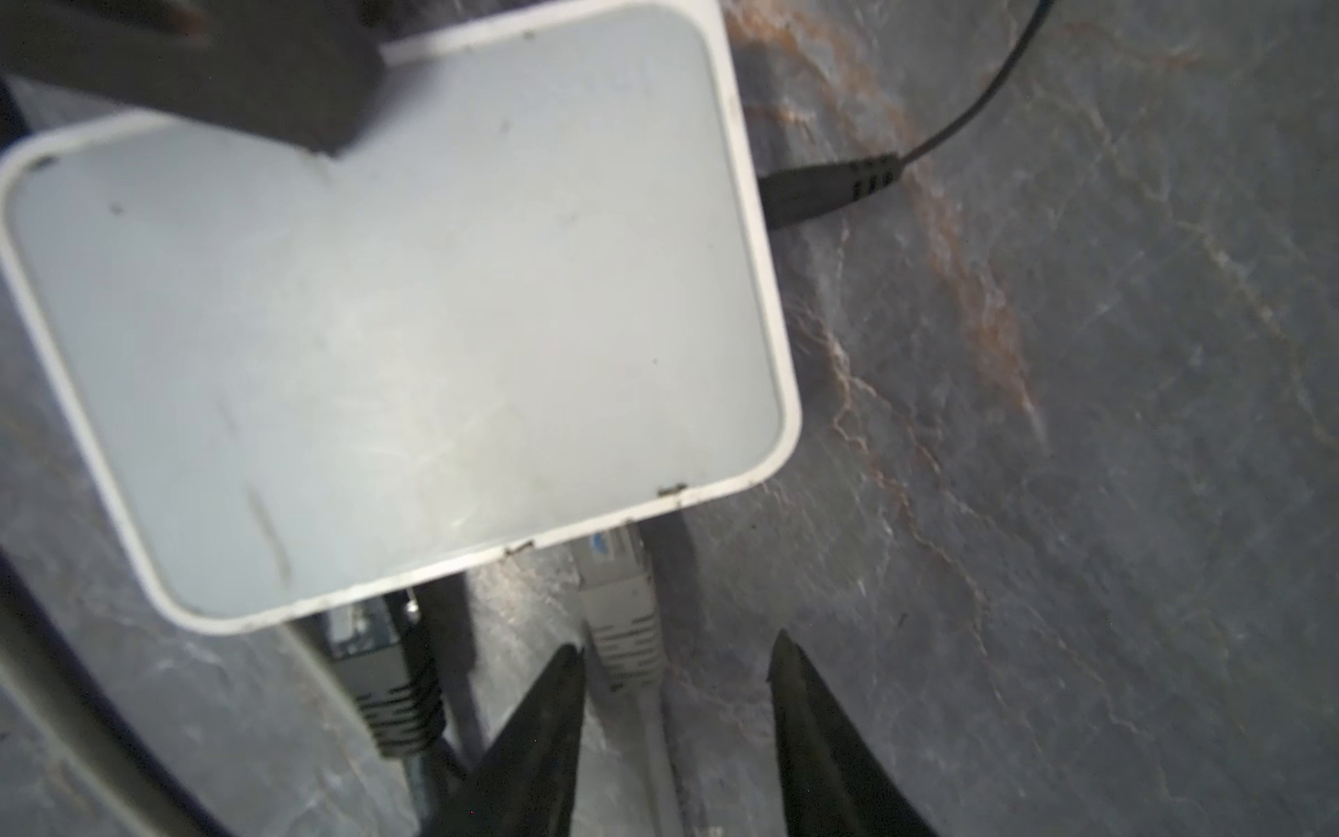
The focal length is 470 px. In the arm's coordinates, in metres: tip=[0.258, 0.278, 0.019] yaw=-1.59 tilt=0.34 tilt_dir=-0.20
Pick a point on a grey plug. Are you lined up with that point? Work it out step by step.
Grey plug: pixel (621, 602)
Where the gripper would land: (669, 646)
Gap right in the picture ≈ -0.009 m
Gap up in the picture ≈ 0.017 m
Picture right, in the arm's axes = (cos(yaw), sin(yaw)) = (cos(-1.59), sin(-1.59)) = (-0.019, -1.000)
Picture up, in the arm's axes = (-sin(yaw), cos(yaw)) = (1.000, -0.019)
Move = gap right * picture right + gap up * picture up = -0.009 * (-0.019, -1.000) + 0.017 * (1.000, -0.019) = (0.017, 0.009) m
New position = tip + move = (0.258, 0.278) + (0.017, 0.009) = (0.275, 0.287) m
Length of the move = sqrt(0.017^2 + 0.009^2) = 0.019 m
Lined up (within 0.02 m)? 0.019 < 0.02, so yes
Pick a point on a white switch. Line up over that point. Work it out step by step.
White switch: pixel (405, 311)
Where the gripper would land: (669, 646)
Gap right in the picture ≈ -0.040 m
Gap up in the picture ≈ 0.066 m
Picture right, in the arm's axes = (cos(yaw), sin(yaw)) = (cos(-1.59), sin(-1.59)) = (-0.019, -1.000)
Picture up, in the arm's axes = (-sin(yaw), cos(yaw)) = (1.000, -0.019)
Move = gap right * picture right + gap up * picture up = -0.040 * (-0.019, -1.000) + 0.066 * (1.000, -0.019) = (0.067, 0.039) m
New position = tip + move = (0.258, 0.278) + (0.067, 0.039) = (0.325, 0.317) m
Length of the move = sqrt(0.067^2 + 0.039^2) = 0.078 m
Lined up before the move (within 0.02 m)? 0.078 >= 0.02, so no
